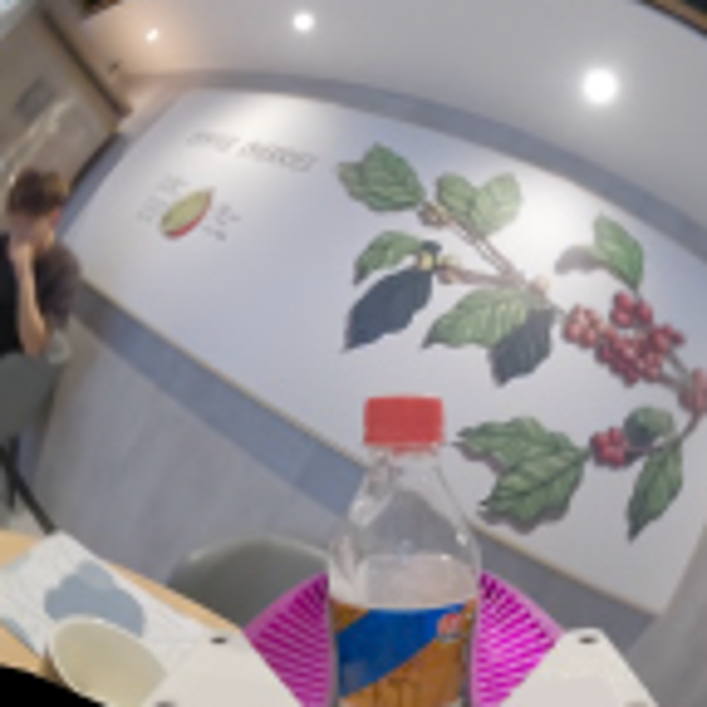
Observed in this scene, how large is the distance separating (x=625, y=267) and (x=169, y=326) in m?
1.61

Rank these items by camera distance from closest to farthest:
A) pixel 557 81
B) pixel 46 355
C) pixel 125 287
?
pixel 557 81
pixel 46 355
pixel 125 287

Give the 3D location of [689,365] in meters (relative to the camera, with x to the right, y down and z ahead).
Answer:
(1.068, 0.005, 1.070)

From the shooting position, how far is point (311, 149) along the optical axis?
1.60m

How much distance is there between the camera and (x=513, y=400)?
116.1 cm

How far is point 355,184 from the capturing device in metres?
1.49

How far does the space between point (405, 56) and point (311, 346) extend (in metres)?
1.29

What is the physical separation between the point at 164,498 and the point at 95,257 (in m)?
1.20

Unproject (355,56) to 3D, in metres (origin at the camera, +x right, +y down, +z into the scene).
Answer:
(-0.041, -1.377, 1.619)

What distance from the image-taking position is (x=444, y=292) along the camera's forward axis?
1294 mm

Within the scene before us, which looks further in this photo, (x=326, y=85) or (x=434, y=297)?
(x=326, y=85)

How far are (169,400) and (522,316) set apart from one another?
1.22 m

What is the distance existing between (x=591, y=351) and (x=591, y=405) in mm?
167

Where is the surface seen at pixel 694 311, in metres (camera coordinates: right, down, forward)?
(1.135, -0.184, 1.110)

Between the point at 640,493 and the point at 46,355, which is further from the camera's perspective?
the point at 46,355

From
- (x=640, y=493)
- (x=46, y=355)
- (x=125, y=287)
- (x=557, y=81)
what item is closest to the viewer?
(x=640, y=493)

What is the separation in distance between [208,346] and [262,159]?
32.19 inches

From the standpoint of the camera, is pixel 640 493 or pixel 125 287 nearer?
pixel 640 493

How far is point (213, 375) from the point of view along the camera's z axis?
141.7 centimetres

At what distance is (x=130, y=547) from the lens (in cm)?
131.9

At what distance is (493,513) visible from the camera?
3.567 feet

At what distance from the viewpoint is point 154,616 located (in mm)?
394

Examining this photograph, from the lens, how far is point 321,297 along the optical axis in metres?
1.38
